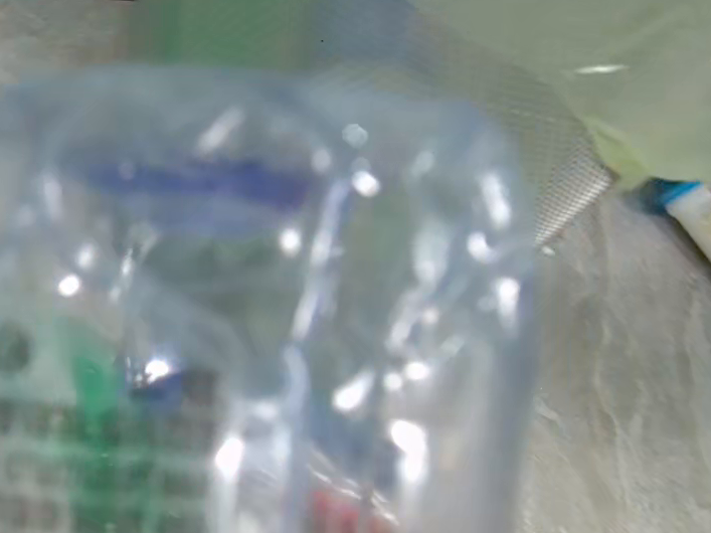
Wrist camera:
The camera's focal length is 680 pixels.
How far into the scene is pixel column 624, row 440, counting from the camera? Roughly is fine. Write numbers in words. Forty-nine centimetres.
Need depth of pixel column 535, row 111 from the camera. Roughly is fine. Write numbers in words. Twenty-four centimetres.
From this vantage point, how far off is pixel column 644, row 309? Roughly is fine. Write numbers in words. Fifty-eight centimetres.
